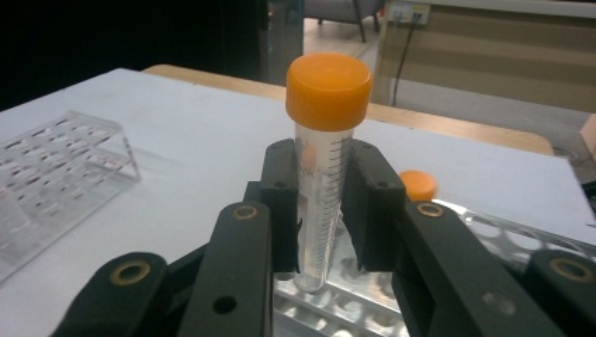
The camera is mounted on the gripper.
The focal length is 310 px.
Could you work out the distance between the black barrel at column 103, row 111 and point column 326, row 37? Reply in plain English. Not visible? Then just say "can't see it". can't see it
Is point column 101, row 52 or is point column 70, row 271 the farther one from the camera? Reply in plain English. Point column 101, row 52 sits farther back.
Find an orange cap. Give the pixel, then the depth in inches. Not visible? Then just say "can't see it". column 328, row 93, 2.4 inches
